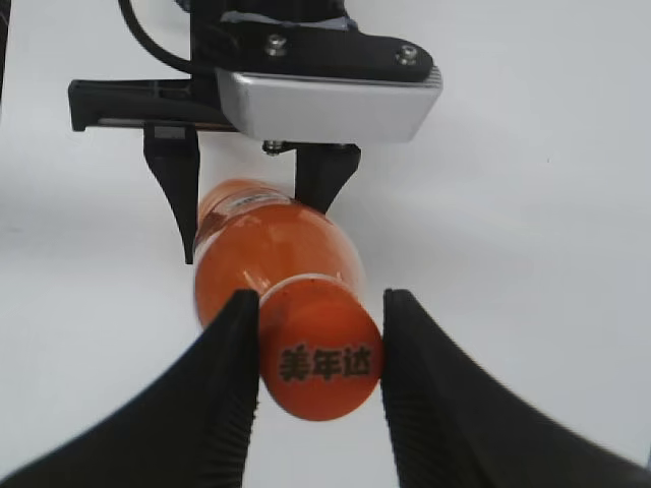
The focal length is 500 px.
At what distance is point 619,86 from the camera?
39.9cm

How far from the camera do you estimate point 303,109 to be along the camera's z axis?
0.157 meters

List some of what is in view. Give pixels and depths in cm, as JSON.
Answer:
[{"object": "orange cap", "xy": [320, 360], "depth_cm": 10.9}, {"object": "bottle", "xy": [267, 249], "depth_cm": 15.1}]

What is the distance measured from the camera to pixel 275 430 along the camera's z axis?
36.3 cm

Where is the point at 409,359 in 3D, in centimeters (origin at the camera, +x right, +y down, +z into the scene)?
(1.5, 2.4, 9.0)

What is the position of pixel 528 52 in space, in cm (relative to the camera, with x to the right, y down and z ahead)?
(15.1, -13.0, 37.9)

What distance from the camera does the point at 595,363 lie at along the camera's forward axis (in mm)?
423

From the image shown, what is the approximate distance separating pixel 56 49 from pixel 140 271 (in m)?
0.146

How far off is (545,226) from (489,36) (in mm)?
152

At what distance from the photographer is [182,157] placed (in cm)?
22.6

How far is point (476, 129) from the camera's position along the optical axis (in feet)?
1.233

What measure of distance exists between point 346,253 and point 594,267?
327 millimetres

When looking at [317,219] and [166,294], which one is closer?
[317,219]

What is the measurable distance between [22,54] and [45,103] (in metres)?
0.031

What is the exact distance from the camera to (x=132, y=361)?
0.334 m

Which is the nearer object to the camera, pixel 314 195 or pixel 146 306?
pixel 314 195

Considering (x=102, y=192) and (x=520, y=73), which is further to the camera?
(x=520, y=73)

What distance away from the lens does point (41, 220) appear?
1.029 ft
